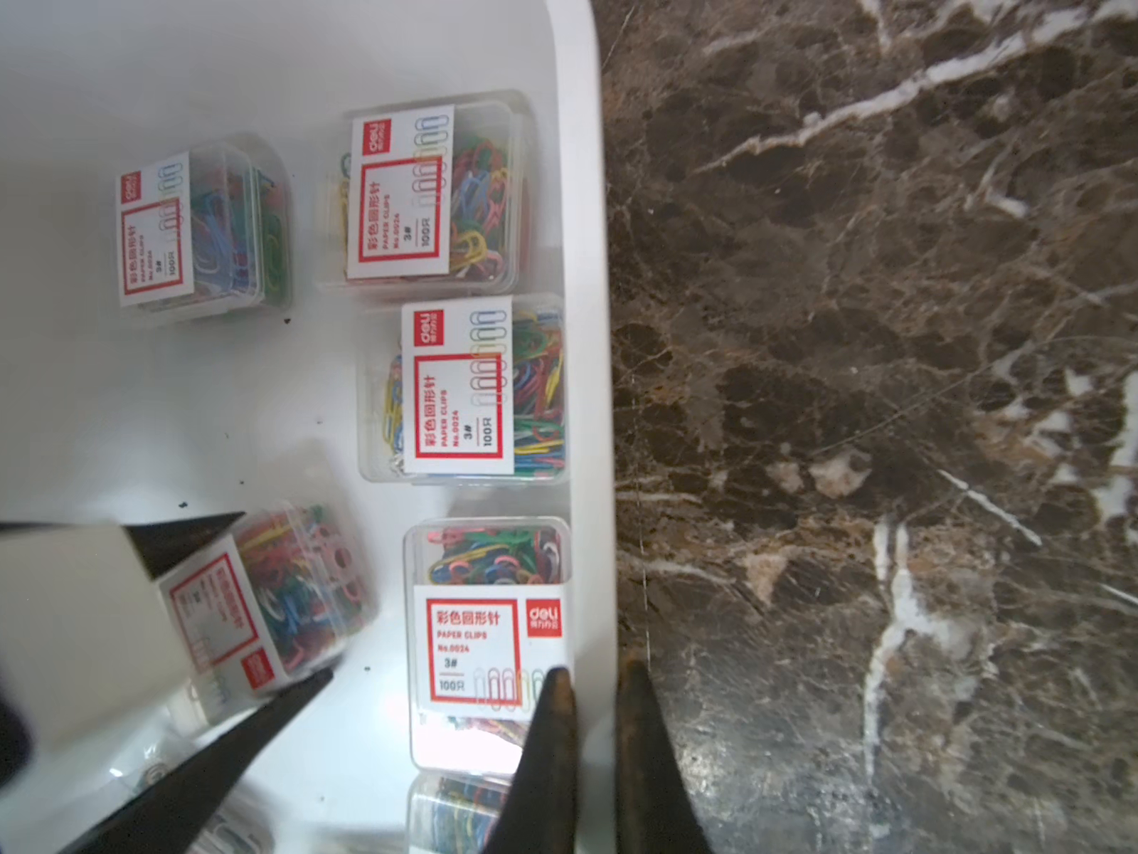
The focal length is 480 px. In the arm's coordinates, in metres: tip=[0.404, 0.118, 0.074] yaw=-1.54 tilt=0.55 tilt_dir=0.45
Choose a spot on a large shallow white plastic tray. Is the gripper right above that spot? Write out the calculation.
Large shallow white plastic tray: pixel (112, 452)
Where the gripper would land: (645, 599)
Error right in the picture ≈ -0.224 m
Error up in the picture ≈ 0.042 m
Picture right, in the arm's axes = (cos(yaw), sin(yaw)) = (cos(-1.54), sin(-1.54)) = (0.031, -1.000)
Picture up, in the arm's axes = (-sin(yaw), cos(yaw)) = (1.000, 0.031)
Move = error right × picture right + error up × picture up = -0.224 × (0.031, -1.000) + 0.042 × (1.000, 0.031) = (0.035, 0.225) m
Goal = tip + move = (0.404, 0.118) + (0.035, 0.225) = (0.439, 0.343) m
Length of the move = √(0.035² + 0.225²) = 0.228 m
Lined up (within 0.02 m)? 0.228 ≥ 0.02, so no
